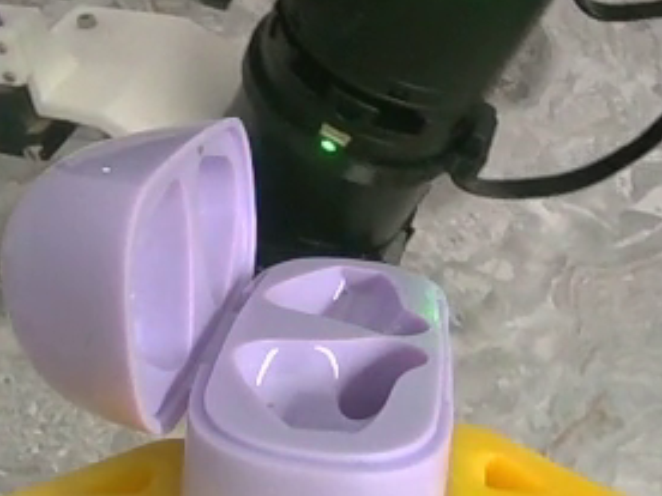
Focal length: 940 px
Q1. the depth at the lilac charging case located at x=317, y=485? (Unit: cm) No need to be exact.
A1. 6 centimeters.

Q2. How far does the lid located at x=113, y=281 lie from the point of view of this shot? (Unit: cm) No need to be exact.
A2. 7 centimeters.

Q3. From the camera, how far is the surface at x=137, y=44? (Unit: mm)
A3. 231 millimeters.

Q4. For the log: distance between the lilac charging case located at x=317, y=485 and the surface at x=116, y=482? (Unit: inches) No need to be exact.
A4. 1 inch.

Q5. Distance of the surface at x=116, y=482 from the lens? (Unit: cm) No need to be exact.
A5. 8 centimeters.

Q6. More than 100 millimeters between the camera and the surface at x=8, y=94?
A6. Yes.

